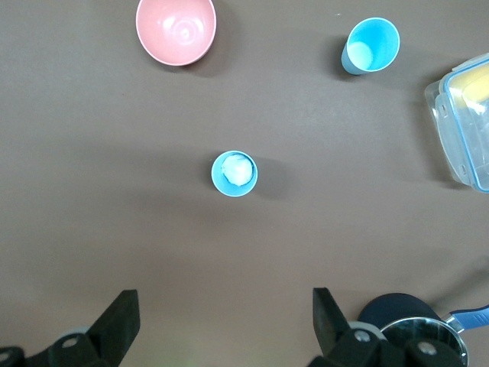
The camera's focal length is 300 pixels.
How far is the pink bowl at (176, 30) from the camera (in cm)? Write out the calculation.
Actual span: about 13.4 cm
Edge pixels: (137, 32), (215, 32)
Span in pixels = 215 - 137 = 78 px
Depth = focal length * actual span / span in pixels = 300 * 13.4 / 78 = 51.5 cm
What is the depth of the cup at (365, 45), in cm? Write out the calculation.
Actual span: about 8.7 cm
Edge pixels: (347, 38), (395, 57)
Span in pixels = sqrt((395 - 347)^2 + (57 - 38)^2) = 52 px
Depth = focal length * actual span / span in pixels = 300 * 8.7 / 52 = 50.2 cm
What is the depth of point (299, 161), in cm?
56.6
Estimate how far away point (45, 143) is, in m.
0.603
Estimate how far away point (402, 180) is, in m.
0.555
